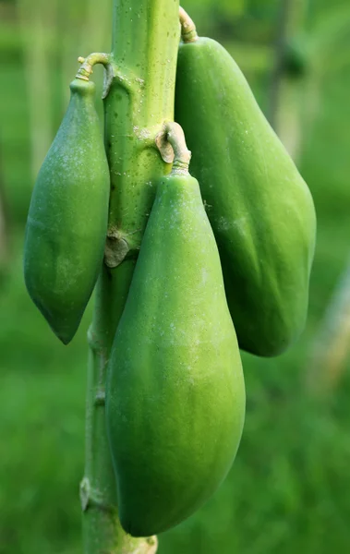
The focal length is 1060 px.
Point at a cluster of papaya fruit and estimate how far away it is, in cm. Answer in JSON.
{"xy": [180, 280], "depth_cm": 62.7}
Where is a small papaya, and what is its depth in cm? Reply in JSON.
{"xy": [173, 370], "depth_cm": 62.0}
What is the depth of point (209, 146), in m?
0.688
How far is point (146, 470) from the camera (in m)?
0.637
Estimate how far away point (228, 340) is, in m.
0.641
